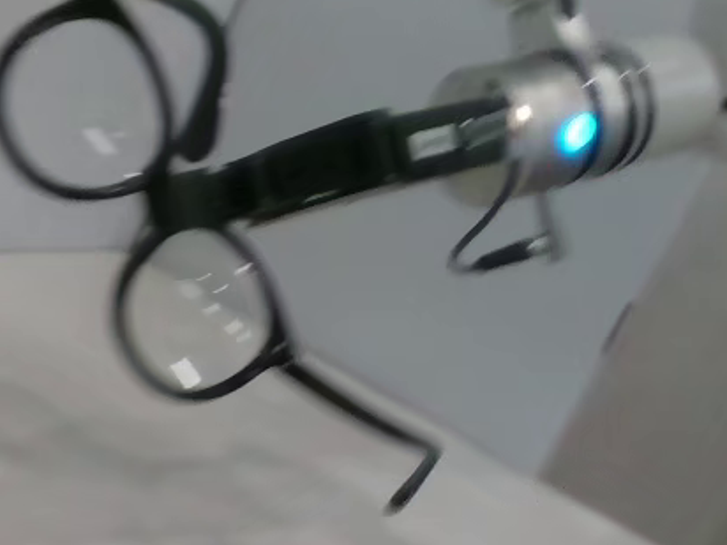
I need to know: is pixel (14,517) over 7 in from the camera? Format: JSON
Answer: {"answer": true}
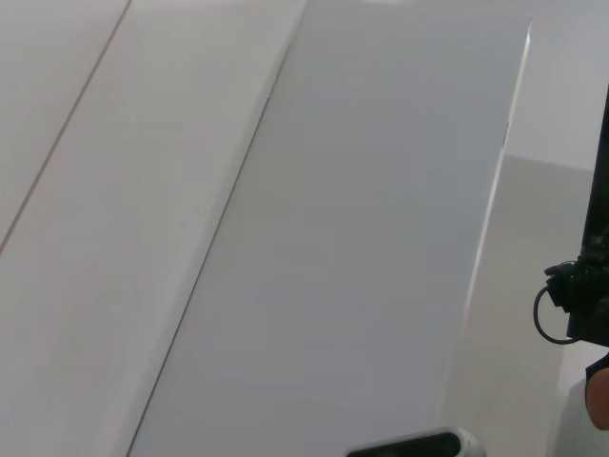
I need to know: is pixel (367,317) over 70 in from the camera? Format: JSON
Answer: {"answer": false}
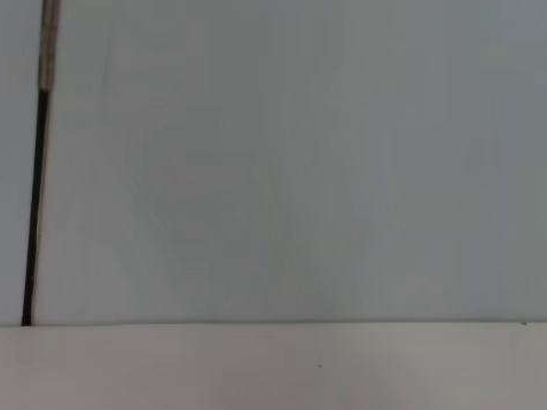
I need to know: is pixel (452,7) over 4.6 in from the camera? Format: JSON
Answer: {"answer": true}
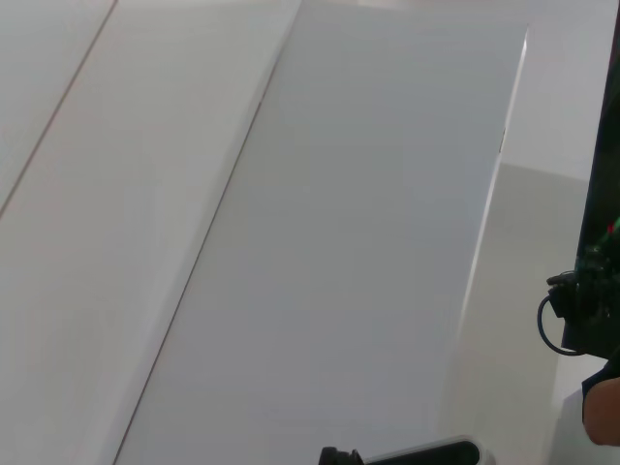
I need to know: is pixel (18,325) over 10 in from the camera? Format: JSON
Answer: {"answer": true}
